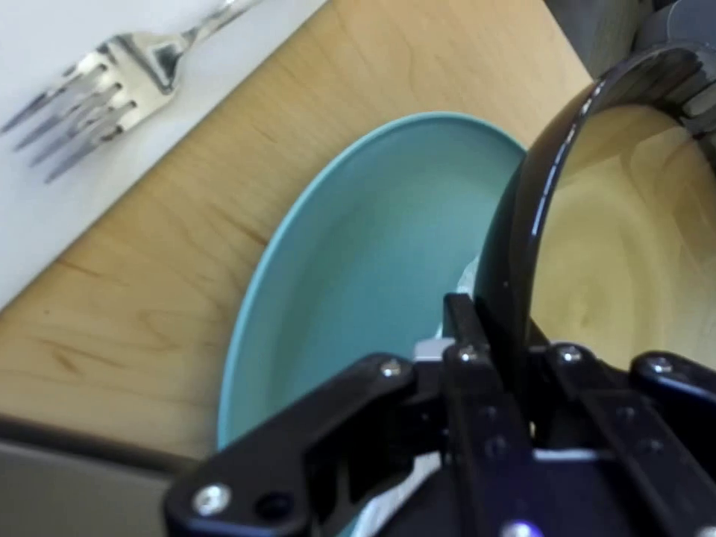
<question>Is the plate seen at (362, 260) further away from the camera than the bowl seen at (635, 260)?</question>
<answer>yep</answer>
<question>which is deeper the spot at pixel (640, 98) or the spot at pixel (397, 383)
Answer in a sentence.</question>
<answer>In this photo, of the spot at pixel (640, 98) and the spot at pixel (397, 383), the more distant one is the spot at pixel (640, 98).</answer>
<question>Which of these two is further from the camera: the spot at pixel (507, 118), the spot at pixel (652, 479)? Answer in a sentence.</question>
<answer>Between the spot at pixel (507, 118) and the spot at pixel (652, 479), the one lying at greater depth is the spot at pixel (507, 118).</answer>
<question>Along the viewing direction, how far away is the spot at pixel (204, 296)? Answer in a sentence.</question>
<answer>The spot at pixel (204, 296) sits 204 mm from the camera.</answer>
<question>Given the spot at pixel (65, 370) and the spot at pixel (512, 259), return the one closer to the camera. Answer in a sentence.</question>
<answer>For the spot at pixel (65, 370) versus the spot at pixel (512, 259), closer to the camera is the spot at pixel (512, 259).</answer>
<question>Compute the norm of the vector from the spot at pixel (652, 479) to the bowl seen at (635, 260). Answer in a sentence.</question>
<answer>The distance from the spot at pixel (652, 479) to the bowl seen at (635, 260) is 163 mm.</answer>
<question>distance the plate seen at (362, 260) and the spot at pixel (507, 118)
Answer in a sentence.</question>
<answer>As the crow flies, the plate seen at (362, 260) to the spot at pixel (507, 118) is 141 mm.</answer>
